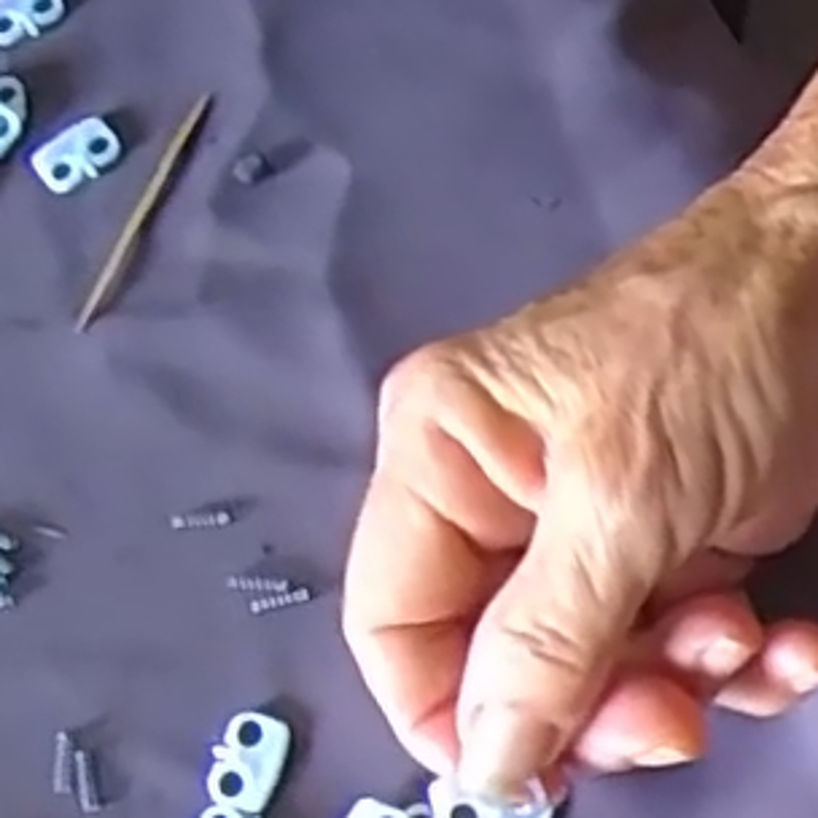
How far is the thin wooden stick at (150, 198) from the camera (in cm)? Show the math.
Opposite edges: (205, 95), (82, 332)
Physical size: about 5.8 cm
Size in pixels = sqrt((205 - 82)^2 + (332 - 95)^2) = 267 px
Focal length: about 1540 px
Distance = focal length * physical size / size in pixels = 1540 * 5.8 / 267 = 33.5 cm
